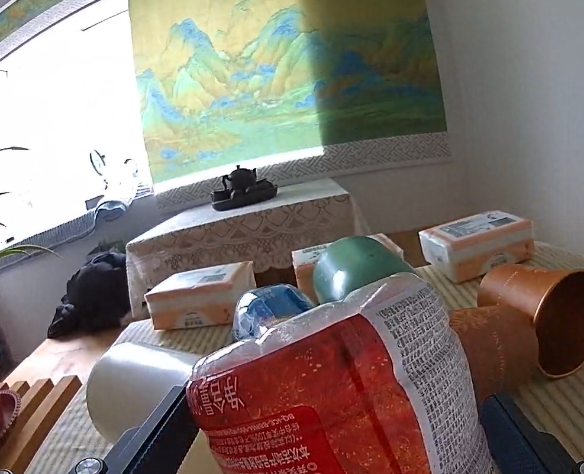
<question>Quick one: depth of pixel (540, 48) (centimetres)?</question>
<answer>90 cm</answer>
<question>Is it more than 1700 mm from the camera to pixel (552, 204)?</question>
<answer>No</answer>
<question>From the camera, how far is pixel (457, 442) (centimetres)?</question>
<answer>7 cm</answer>
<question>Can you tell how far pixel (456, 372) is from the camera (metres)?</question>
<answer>0.08 m</answer>
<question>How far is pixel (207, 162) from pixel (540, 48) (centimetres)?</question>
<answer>150 cm</answer>
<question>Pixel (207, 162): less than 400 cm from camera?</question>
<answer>Yes</answer>
